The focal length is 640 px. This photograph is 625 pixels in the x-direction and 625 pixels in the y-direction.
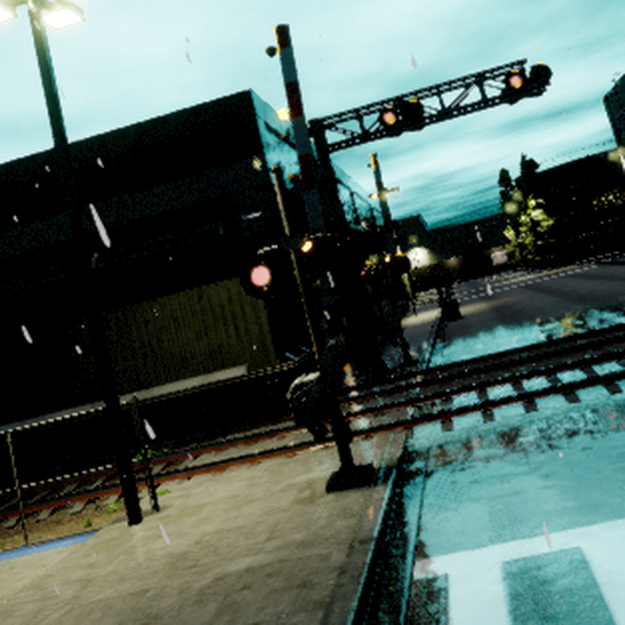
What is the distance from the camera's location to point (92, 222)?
957 inches

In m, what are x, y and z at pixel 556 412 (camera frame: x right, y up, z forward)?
(4.50, -1.78, 11.88)

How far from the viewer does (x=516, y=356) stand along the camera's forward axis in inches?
742

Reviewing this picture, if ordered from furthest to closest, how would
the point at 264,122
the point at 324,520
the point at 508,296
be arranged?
the point at 508,296 → the point at 264,122 → the point at 324,520

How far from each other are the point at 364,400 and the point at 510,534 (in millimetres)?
9992

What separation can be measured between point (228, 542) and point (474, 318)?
3025 centimetres

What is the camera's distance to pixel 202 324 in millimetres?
18573

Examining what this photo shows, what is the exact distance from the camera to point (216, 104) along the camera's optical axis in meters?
22.7

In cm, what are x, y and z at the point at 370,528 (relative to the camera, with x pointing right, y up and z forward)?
(75, -258, 837)

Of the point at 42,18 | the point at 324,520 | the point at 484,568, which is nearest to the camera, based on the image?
the point at 484,568

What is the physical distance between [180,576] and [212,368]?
1004cm

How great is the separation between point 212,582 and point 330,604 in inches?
81.1

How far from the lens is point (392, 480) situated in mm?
10058

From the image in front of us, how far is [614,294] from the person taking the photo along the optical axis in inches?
1187

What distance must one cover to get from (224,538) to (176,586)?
52.7 inches

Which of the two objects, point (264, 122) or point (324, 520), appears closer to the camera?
point (324, 520)

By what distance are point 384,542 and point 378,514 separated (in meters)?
0.44

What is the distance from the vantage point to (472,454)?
1121 centimetres

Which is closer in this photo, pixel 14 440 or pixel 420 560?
pixel 420 560

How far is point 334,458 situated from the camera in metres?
12.5

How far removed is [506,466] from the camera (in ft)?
33.1

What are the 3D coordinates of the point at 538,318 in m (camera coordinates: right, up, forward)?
(10.28, -0.19, 28.70)

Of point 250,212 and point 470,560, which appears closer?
point 470,560
